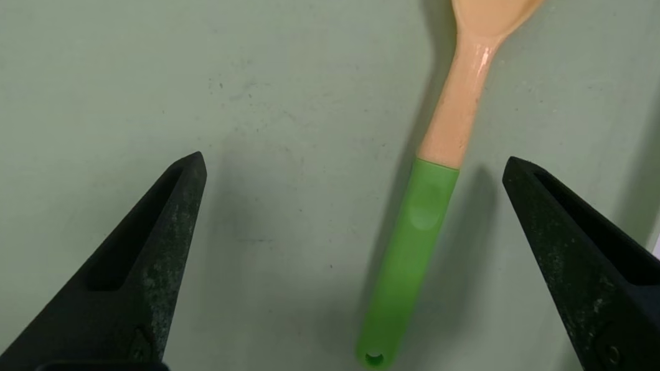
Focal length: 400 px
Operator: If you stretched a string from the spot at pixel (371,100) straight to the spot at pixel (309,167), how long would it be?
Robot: 1.2 inches.
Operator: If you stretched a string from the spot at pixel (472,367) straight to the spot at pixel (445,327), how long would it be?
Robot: 0.7 inches.
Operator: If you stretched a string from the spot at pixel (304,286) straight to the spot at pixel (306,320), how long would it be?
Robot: 0.5 inches.
